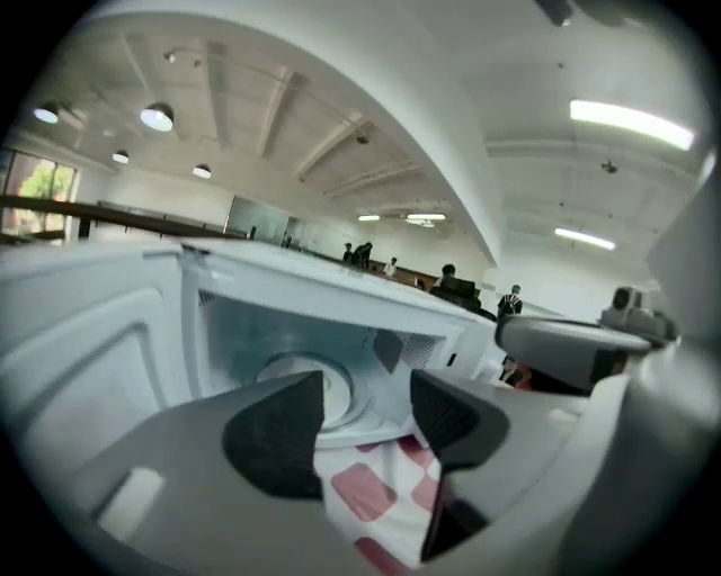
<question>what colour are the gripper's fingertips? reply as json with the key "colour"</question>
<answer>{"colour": "black"}</answer>
<question>Tell me how much more distant the pale round dish located at x=337, y=395 is than the surface at x=260, y=295. (in centimetres) Just the number.</question>
<answer>14.1</answer>
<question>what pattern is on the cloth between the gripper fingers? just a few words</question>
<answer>reddish and white checks</answer>
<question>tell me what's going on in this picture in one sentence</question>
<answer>a gripper is in front of an open white microwave with something round inside, in a big bright room with a few people in the background.</answer>
<question>I'd like to know which is nearer the camera: the surface at x=335, y=424 or the surface at x=439, y=169.</question>
<answer>surface at x=335, y=424</answer>
<question>Depth reading at the surface at x=228, y=281 in centimetres? Just the number.</question>
<answer>11.6</answer>
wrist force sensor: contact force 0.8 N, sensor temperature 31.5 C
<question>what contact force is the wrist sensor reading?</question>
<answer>the contact force is 0.8 N.</answer>
